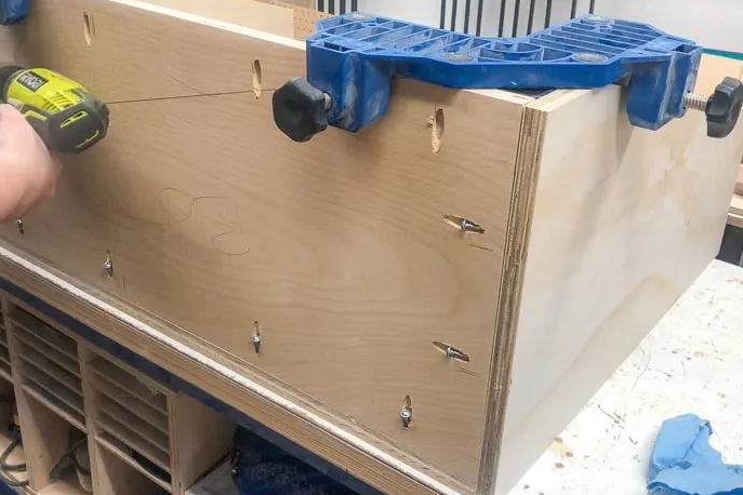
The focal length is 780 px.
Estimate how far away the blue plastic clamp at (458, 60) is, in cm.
57.9
